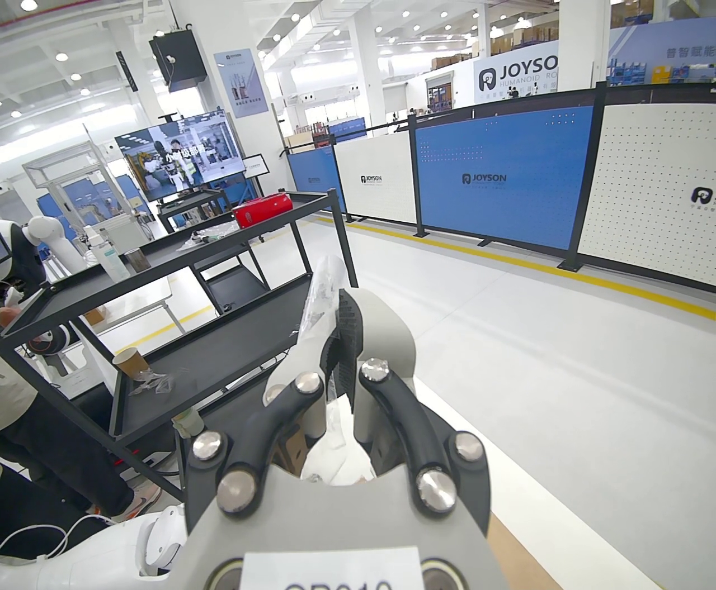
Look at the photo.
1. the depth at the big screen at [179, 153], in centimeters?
Somewhere near 315.0 cm.
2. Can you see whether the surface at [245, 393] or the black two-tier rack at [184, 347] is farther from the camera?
The surface at [245, 393] is further.
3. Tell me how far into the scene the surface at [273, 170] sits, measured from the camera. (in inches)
I'd say 143.6 in.
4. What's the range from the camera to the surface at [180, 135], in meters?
It's about 3.099 m away.
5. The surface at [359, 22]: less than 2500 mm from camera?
No
